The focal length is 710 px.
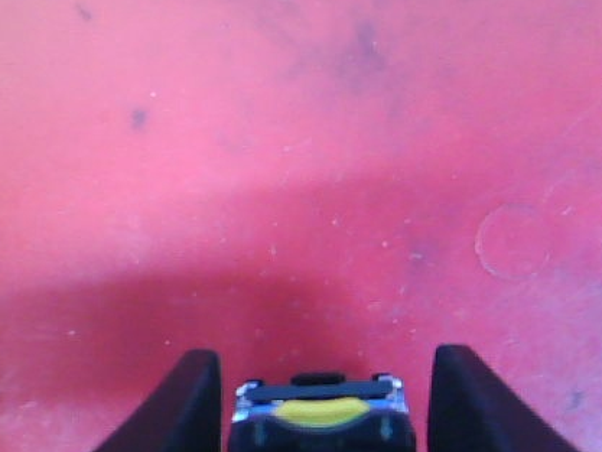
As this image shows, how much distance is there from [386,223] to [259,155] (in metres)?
0.030

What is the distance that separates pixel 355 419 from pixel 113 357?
0.060 metres

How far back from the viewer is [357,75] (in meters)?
0.150

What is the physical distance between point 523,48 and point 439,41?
0.018 meters

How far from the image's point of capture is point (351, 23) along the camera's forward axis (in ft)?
0.489

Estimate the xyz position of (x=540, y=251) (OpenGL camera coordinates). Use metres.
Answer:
(0.050, -0.005, -0.148)

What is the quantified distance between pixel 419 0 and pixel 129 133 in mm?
67

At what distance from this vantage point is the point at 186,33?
150 millimetres

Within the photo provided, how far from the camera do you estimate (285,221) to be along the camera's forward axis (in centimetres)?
14.9

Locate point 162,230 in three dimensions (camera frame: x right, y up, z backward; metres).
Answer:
(-0.029, -0.001, -0.150)

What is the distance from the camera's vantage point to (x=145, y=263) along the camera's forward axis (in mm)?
149

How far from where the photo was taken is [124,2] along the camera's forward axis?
0.496 feet

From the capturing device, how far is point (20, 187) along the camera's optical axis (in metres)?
0.153

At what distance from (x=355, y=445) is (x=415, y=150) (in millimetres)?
65

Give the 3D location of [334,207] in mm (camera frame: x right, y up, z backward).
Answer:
(7, 4, -149)

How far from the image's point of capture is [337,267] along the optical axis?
0.148 m

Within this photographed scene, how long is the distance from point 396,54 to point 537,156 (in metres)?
0.037

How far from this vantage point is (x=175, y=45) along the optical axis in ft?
0.494
